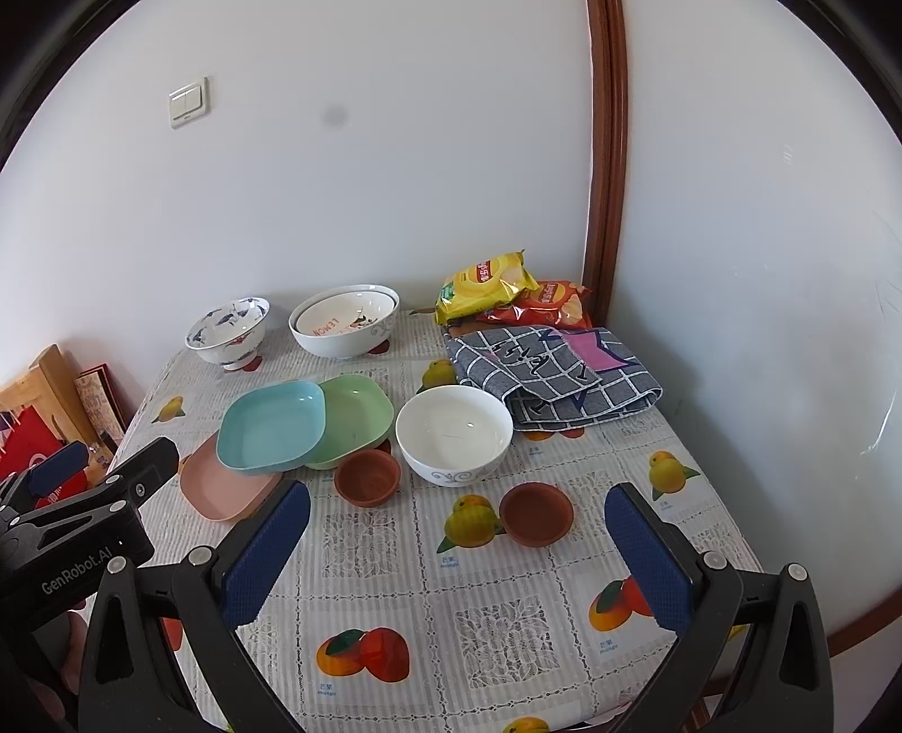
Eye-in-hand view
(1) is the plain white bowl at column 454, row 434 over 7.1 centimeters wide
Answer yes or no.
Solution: Yes
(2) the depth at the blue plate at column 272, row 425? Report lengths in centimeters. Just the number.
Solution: 39.6
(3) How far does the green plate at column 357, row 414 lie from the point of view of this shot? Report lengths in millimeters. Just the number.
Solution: 455
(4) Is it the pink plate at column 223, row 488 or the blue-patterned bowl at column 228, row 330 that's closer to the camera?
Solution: pink plate
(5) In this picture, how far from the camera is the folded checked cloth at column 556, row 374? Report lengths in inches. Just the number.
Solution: 18.6
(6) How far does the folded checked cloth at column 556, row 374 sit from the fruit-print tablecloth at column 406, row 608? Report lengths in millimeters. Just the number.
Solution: 352
